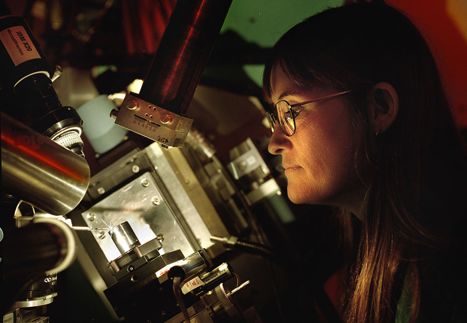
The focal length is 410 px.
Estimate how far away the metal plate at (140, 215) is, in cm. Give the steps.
Edge pixels: (140, 176), (187, 256)
Actual span: about 11.0 cm
Span in the image = sqrt((187 - 140)^2 + (256 - 176)^2) = 93 px
Distance from the camera = focal length * actual span / span in the image = 410 * 11.0 / 93 = 48.5 cm
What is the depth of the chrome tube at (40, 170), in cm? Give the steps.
Edge pixels: (1, 140), (87, 189)
Actual span: about 8.6 cm
Span in the image = sqrt((87 - 1)^2 + (189 - 140)^2) = 99 px
Distance from the camera = focal length * actual span / span in the image = 410 * 8.6 / 99 = 35.6 cm
